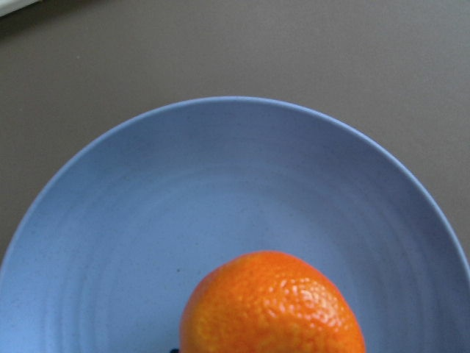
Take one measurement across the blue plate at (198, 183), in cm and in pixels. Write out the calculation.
Real span ≈ 21.2 cm
Edges: (20, 225), (449, 225)
Span in the image = 449 - 20 = 429 px
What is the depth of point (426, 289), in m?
0.168
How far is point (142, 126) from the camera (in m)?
0.175
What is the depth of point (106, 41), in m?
0.202
